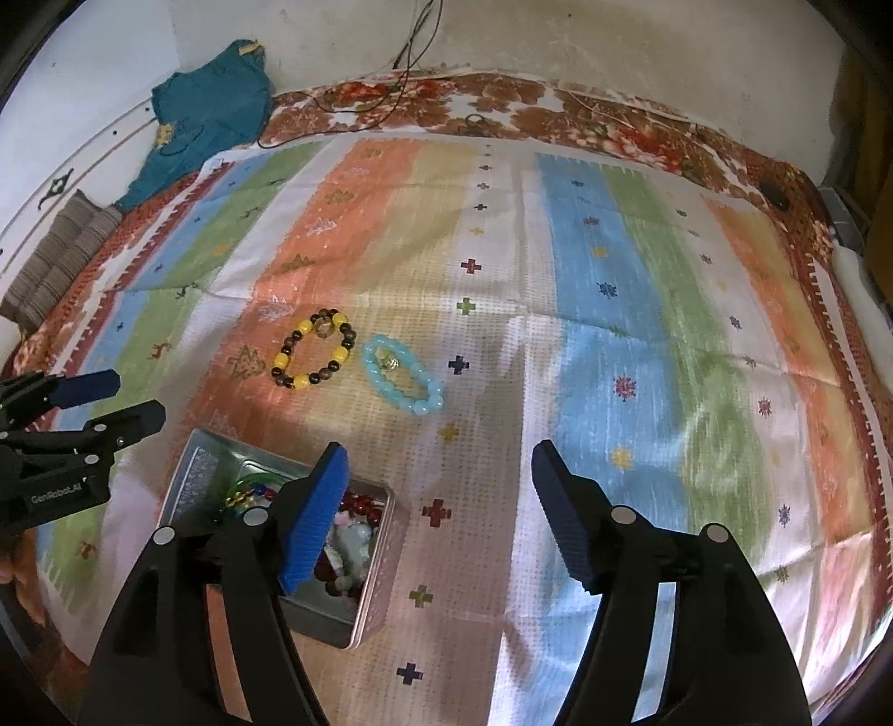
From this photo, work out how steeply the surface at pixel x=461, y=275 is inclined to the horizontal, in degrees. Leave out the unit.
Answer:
0
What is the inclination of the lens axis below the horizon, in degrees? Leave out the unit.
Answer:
58
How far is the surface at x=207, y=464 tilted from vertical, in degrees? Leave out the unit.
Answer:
3
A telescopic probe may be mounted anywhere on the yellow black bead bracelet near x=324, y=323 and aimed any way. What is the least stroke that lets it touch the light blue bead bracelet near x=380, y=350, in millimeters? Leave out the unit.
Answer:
12
